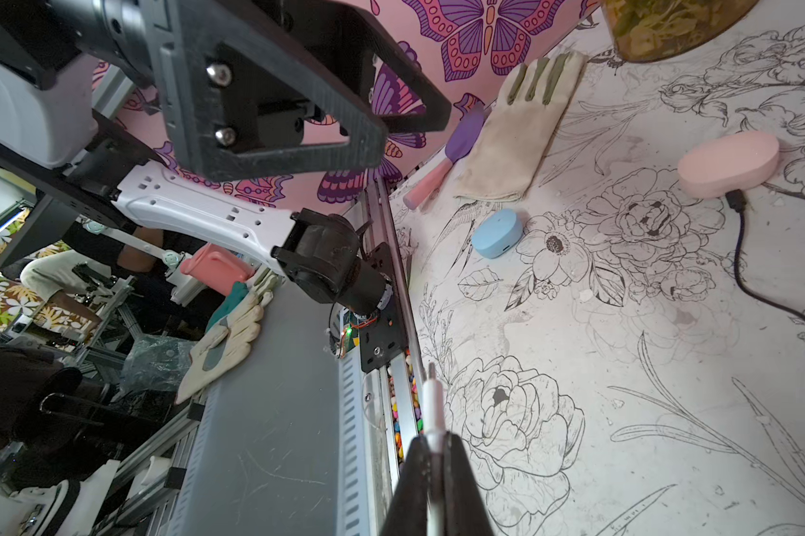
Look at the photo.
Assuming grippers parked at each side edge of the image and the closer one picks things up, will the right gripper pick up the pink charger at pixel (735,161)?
yes

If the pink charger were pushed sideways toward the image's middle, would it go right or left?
left

